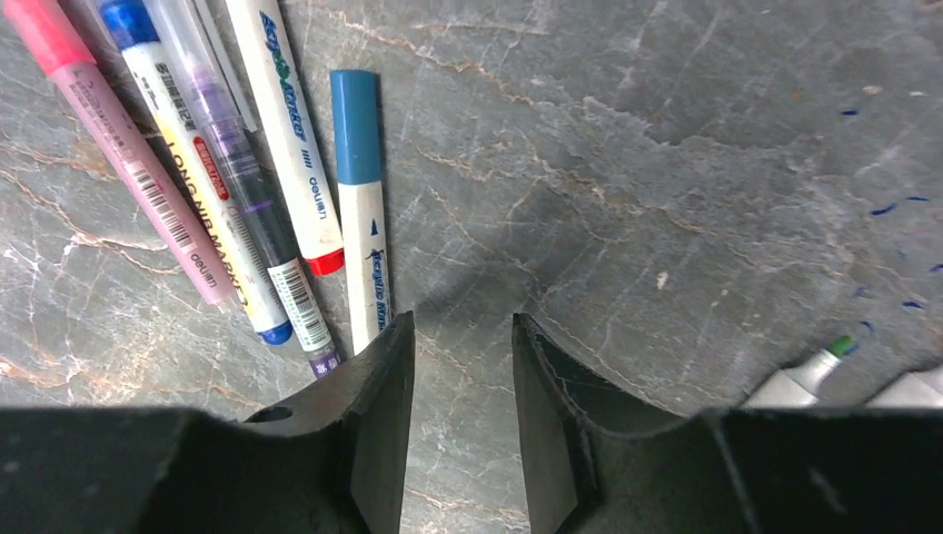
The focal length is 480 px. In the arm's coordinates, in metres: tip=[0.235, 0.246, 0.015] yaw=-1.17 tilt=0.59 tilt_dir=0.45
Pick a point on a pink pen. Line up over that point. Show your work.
Pink pen: pixel (47, 32)
Where the gripper would land: (465, 312)
Gap right in the picture ~ -0.110 m
Gap up in the picture ~ 0.084 m
Picture right, in the arm's axes = (cos(yaw), sin(yaw)) = (cos(-1.17), sin(-1.17)) = (0.390, -0.921)
Picture up, in the arm's axes = (-sin(yaw), cos(yaw)) = (0.921, 0.390)
Move = gap right * picture right + gap up * picture up = -0.110 * (0.390, -0.921) + 0.084 * (0.921, 0.390) = (0.034, 0.134) m
Target = tip + move = (0.235, 0.246) + (0.034, 0.134) = (0.269, 0.380) m
Length of the move = sqrt(0.034**2 + 0.134**2) = 0.138 m
Already lined up (within 0.02 m)? 0.138 >= 0.02, so no
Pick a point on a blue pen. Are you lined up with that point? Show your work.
Blue pen: pixel (351, 82)
Where the gripper would land: (465, 312)
Gap right in the picture ~ -0.030 m
Gap up in the picture ~ 0.070 m
Picture right, in the arm's axes = (cos(yaw), sin(yaw)) = (cos(-1.17), sin(-1.17)) = (0.390, -0.921)
Picture up, in the arm's axes = (-sin(yaw), cos(yaw)) = (0.921, 0.390)
Move = gap right * picture right + gap up * picture up = -0.030 * (0.390, -0.921) + 0.070 * (0.921, 0.390) = (0.053, 0.055) m
Target = tip + move = (0.235, 0.246) + (0.053, 0.055) = (0.288, 0.301) m
Length of the move = sqrt(0.053**2 + 0.055**2) = 0.076 m
Lined up (within 0.02 m)? 0.076 >= 0.02, so no
